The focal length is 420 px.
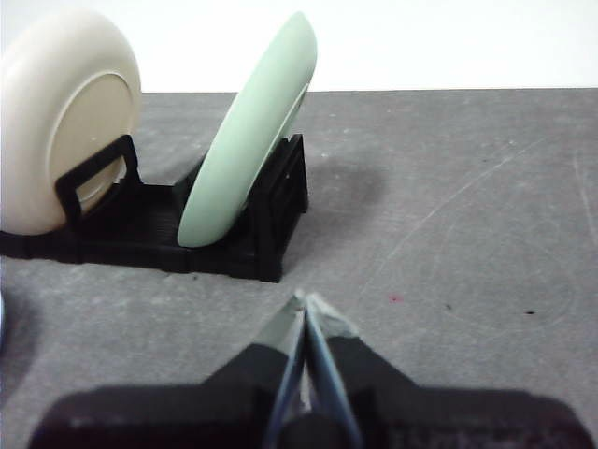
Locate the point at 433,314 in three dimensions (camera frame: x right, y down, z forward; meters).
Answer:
(0.086, 0.062, 0.288)

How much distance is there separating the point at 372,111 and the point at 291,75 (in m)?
0.402

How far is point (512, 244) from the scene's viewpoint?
1.131 ft

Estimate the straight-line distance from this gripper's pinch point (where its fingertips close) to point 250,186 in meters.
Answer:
0.157

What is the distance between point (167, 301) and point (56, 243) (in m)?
0.123

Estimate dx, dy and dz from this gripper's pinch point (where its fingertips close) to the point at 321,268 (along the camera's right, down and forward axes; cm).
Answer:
(1.3, 1.1, 20.4)

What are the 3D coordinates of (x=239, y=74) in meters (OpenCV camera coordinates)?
(-0.122, -0.271, 0.770)

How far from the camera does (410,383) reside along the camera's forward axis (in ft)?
0.273

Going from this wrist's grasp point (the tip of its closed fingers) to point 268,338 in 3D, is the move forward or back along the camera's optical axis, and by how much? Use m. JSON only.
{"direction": "back", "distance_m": 0.035}

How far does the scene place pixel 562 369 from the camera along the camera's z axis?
0.805 ft

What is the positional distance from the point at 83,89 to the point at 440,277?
30.4 cm

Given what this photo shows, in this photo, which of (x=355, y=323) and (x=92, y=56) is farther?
(x=92, y=56)

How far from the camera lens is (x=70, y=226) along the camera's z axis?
1.162 feet

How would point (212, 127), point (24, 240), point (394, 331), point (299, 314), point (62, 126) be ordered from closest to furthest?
point (299, 314) → point (394, 331) → point (62, 126) → point (24, 240) → point (212, 127)

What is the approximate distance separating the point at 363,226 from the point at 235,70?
50.9cm

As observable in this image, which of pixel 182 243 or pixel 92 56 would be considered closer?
pixel 182 243

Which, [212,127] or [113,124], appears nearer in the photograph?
[113,124]

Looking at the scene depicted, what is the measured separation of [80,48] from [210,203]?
0.531 feet

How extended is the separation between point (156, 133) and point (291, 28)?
1.390 feet

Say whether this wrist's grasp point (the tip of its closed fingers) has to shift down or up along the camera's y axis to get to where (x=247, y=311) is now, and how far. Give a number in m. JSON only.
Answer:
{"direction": "down", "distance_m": 0.038}

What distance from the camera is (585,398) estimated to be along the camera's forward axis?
0.229m

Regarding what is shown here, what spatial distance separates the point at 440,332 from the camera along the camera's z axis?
0.899ft

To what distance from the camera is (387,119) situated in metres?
0.608

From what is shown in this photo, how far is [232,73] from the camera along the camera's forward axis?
0.771 meters

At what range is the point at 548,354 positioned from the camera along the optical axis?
255mm

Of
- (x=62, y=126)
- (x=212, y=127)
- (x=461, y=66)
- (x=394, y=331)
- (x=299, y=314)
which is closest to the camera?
(x=299, y=314)

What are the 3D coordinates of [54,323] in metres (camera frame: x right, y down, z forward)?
(-0.183, 0.073, 0.307)
